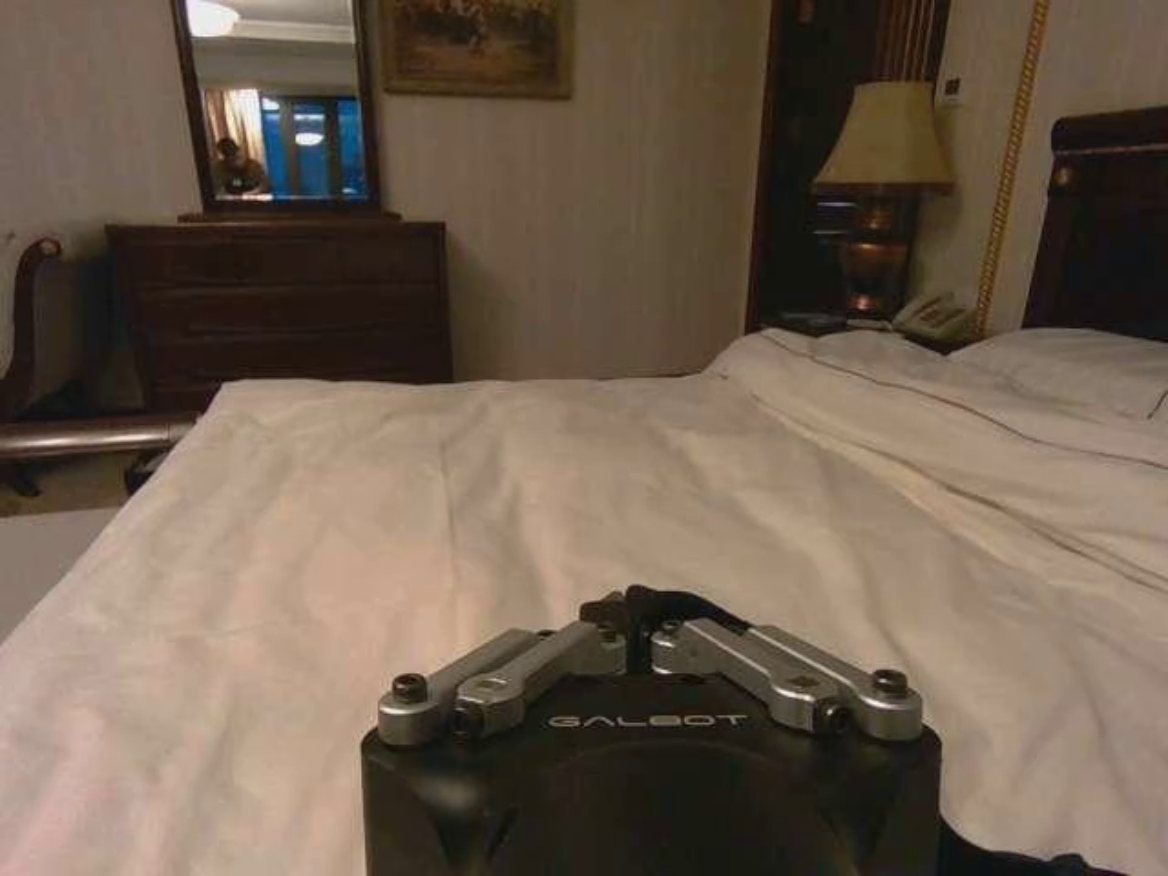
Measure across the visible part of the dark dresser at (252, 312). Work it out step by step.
True size ≈ 111.8 cm
Edge pixels: (122, 319), (447, 302)
Size in pixels = sqrt((447 - 122)^2 + (319 - 302)^2) = 325 px
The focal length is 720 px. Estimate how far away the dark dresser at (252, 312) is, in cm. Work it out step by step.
Depth = focal length * true size / size in pixels = 720 * 111.8 / 325 = 247.7 cm
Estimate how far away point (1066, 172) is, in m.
1.817
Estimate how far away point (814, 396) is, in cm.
129.3
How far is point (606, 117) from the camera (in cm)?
315.1
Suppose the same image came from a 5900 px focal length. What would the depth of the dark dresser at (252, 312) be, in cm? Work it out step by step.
Depth = focal length * true size / size in pixels = 5900 * 111.8 / 325 = 2029.6 cm
